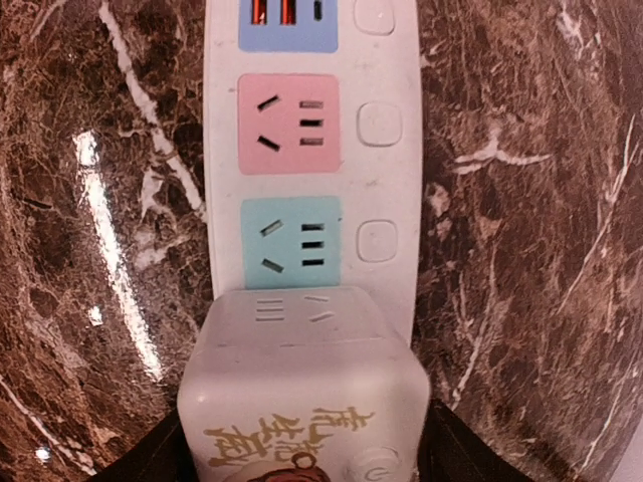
In the pointing direction, the distance still to close between the jaws and the white power strip at <313, 114> is 5.5cm.
The gap from the gripper tips to the white plug at <302, 386> is around 3.6cm.
The planar move that aligns the end effector with the white power strip at <313, 114> is 0.0cm right and 7.8cm up.
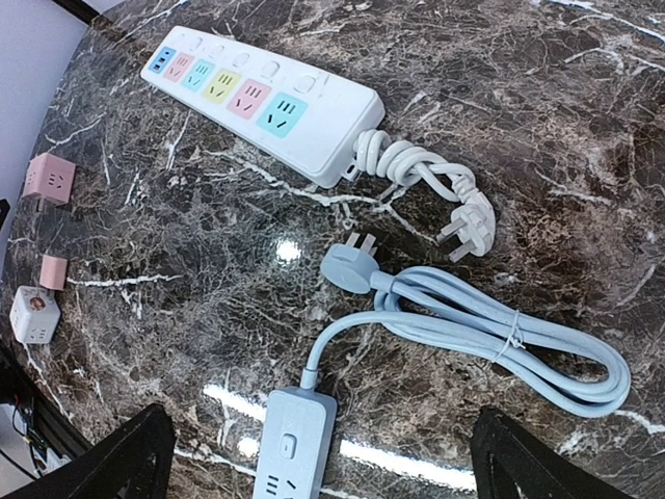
In the pointing direction, the distance still to close between the jaws and the power strip at <298, 111> is 21.2cm.
The gap from the gripper tips to the white cube at <35, 311> is around 44.3cm.
The planar move that aligns the end effector with the power strip at <298, 111> is 1.9cm left and 7.2cm up.
